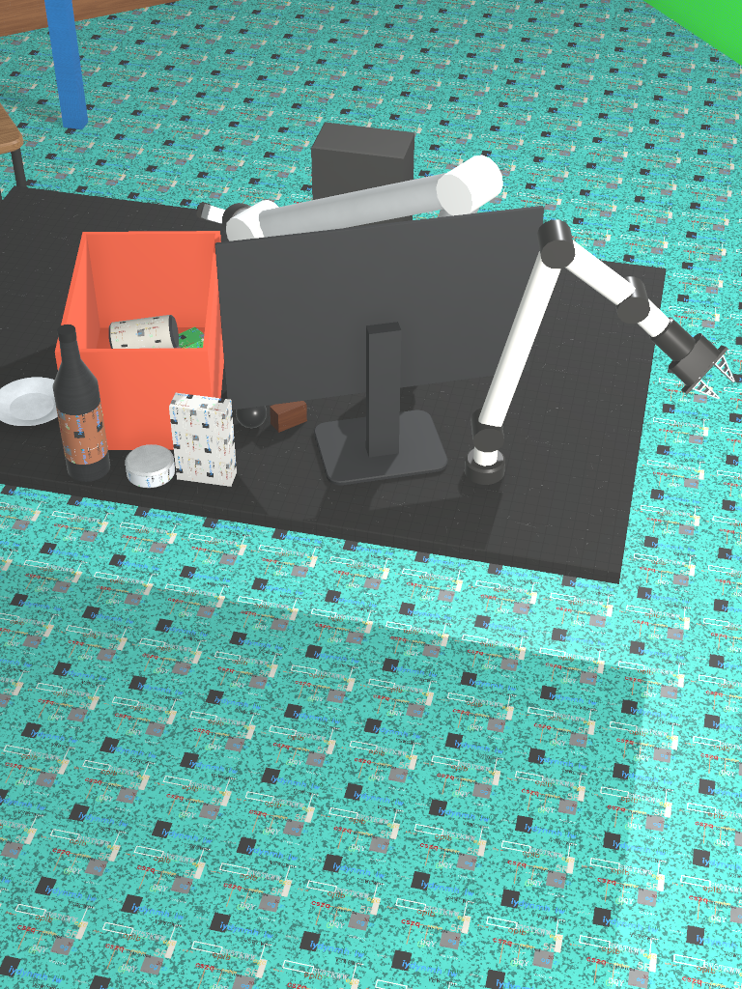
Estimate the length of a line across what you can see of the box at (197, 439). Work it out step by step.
True size ≈ 10.7 cm
Edges: (173, 442), (233, 437)
Size in the image = √((233 − 173)² + (442 − 437)²) = 60 px
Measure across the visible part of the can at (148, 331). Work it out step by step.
True size ≈ 13.1 cm
Edges: (108, 331), (178, 331)
Size in the image = 178 − 108 = 70 px
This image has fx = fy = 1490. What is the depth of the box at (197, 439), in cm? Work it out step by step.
Distance from the camera = focal length × true size / size in the image = 1490 × 10.7 / 60 = 265.7 cm
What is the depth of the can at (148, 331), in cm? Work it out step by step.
Distance from the camera = focal length × true size / size in the image = 1490 × 13.1 / 70 = 278.8 cm
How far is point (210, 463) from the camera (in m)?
2.590
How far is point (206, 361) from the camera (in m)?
2.562
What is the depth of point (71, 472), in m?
2.627
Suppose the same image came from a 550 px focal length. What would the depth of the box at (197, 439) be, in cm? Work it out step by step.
Distance from the camera = focal length × true size / size in the image = 550 × 10.7 / 60 = 98.1 cm
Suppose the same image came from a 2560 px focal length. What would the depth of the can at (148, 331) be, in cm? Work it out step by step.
Distance from the camera = focal length × true size / size in the image = 2560 × 13.1 / 70 = 479.1 cm
